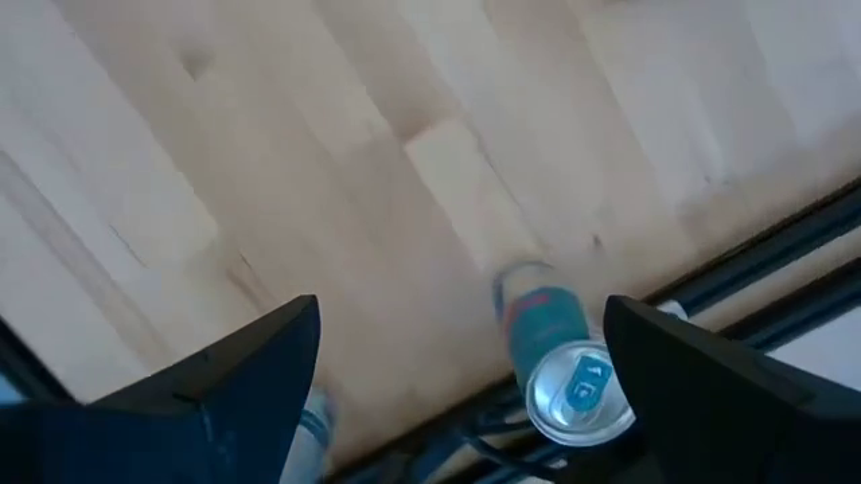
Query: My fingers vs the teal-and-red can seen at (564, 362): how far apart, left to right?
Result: right: 0.048 meters
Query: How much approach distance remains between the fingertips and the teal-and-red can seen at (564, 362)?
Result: 0.066 meters
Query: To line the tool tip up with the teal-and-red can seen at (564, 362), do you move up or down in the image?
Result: down
